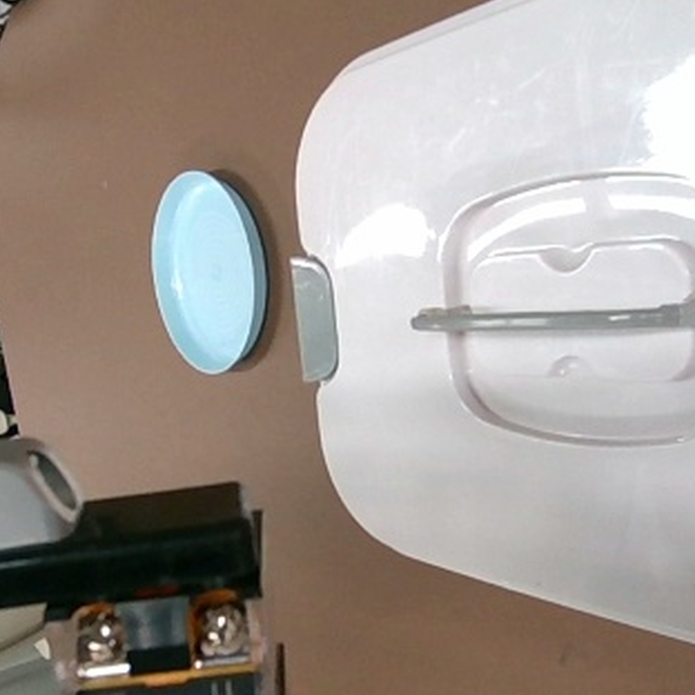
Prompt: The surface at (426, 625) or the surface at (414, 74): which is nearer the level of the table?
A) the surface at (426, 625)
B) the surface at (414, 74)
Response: A

